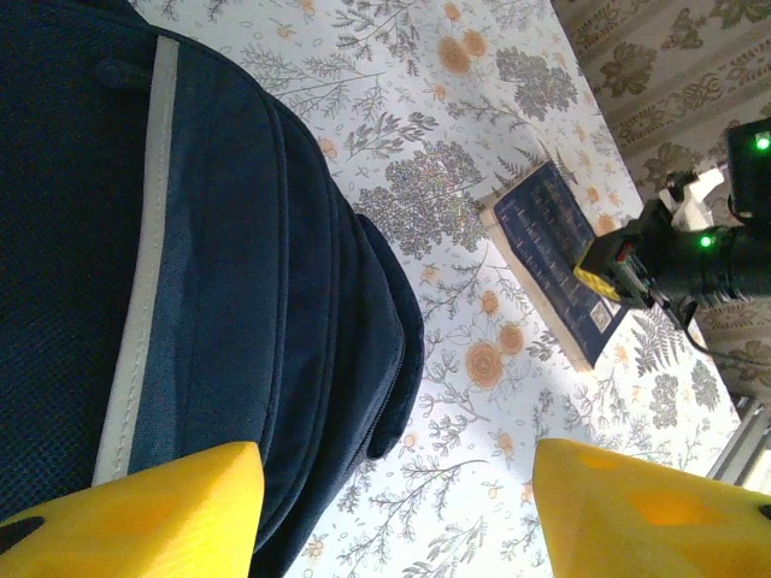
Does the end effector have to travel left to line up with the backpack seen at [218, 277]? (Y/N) Y
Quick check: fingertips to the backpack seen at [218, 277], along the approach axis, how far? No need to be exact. about 11 centimeters
